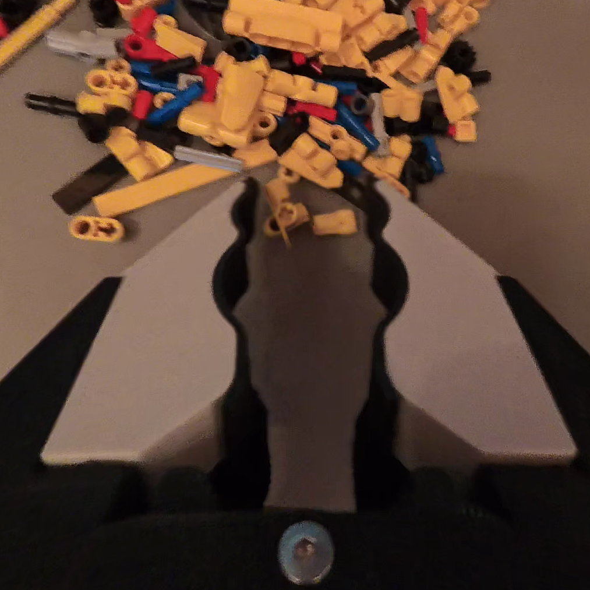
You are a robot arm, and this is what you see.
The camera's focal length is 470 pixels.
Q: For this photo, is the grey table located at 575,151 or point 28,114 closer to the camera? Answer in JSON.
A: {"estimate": "point 28,114"}
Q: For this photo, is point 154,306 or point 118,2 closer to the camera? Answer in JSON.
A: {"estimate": "point 154,306"}
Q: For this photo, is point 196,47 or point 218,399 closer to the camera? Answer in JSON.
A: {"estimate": "point 218,399"}
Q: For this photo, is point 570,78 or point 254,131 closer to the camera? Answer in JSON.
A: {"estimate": "point 254,131"}
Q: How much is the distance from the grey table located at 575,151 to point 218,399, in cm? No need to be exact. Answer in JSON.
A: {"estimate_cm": 20}
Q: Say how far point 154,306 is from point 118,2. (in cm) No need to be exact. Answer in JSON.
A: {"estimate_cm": 13}
